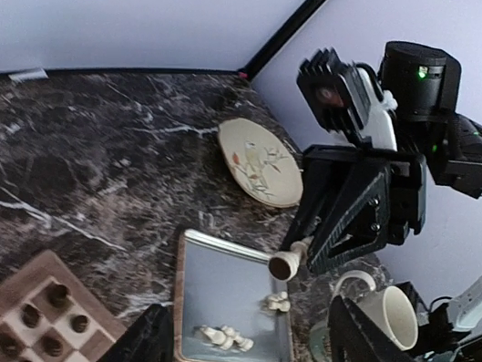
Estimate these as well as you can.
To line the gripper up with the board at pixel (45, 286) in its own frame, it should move 18.2 centimetres left and 11.4 centimetres down.
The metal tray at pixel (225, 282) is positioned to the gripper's left.
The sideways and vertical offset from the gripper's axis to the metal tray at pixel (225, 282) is 2.9 centimetres left and 22.6 centimetres down.
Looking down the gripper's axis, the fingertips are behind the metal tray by 22.0 centimetres.
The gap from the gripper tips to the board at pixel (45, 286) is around 23.3 centimetres.
